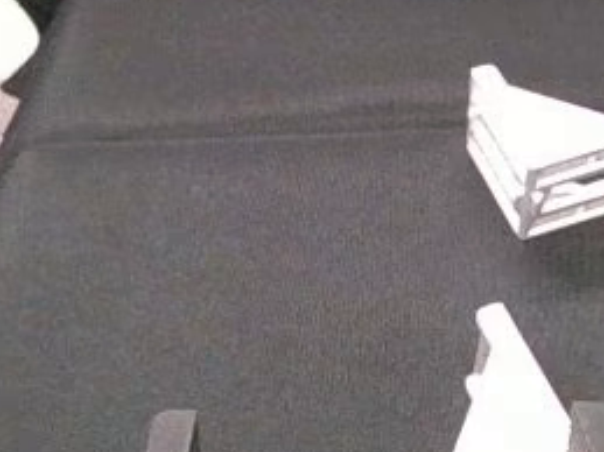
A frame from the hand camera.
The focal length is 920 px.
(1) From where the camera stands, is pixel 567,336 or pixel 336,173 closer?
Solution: Pixel 567,336.
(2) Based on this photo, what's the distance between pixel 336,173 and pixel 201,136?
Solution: 4.7 cm.
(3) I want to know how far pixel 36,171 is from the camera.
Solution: 29.3 cm.
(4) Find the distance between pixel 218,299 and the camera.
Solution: 26.0 cm.
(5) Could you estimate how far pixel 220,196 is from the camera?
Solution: 28.3 cm.
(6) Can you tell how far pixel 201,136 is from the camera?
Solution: 29.9 cm.
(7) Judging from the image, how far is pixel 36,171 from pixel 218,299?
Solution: 7.9 cm.
